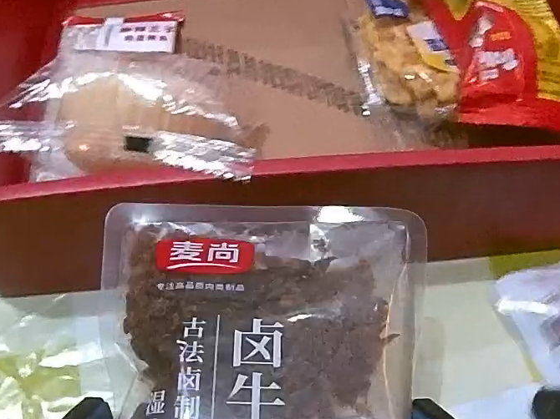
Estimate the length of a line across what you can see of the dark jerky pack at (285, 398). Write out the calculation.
Real size ≈ 6.5 cm
Endpoints: (129, 398), (409, 398)
Size in the image = 409 - 129 = 280 px
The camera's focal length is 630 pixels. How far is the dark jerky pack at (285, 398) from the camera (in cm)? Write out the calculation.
Distance = focal length × real size / size in the image = 630 × 6.5 / 280 = 14.6 cm
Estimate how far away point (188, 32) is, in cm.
30.3
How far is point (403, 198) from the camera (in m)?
0.202
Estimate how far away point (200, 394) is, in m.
0.140
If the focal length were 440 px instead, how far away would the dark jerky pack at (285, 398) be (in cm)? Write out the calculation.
Distance = focal length × real size / size in the image = 440 × 6.5 / 280 = 10.2 cm
